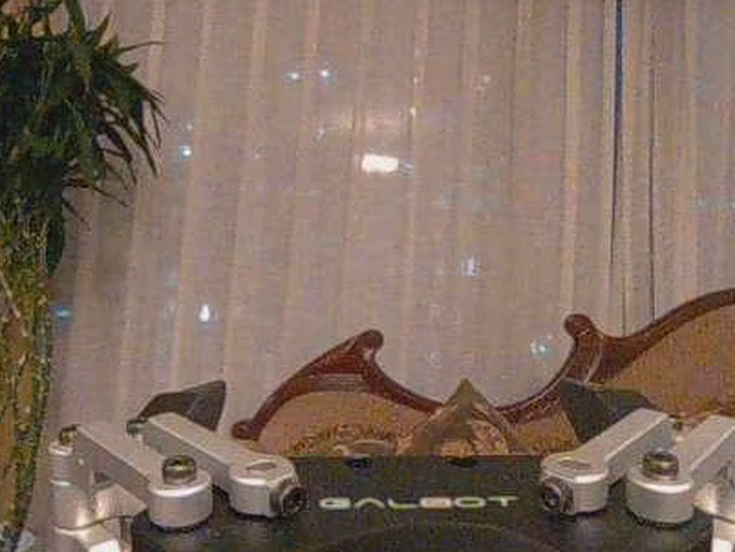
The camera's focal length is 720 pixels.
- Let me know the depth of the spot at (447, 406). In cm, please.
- About 171.7 cm from the camera.
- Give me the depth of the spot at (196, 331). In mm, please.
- I'd estimate 2561 mm.
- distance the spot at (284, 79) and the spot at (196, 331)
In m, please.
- Approximately 0.961 m.
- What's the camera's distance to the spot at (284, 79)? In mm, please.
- Close to 2592 mm.
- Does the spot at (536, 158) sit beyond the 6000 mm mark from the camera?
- nope
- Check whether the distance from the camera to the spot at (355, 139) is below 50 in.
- nope
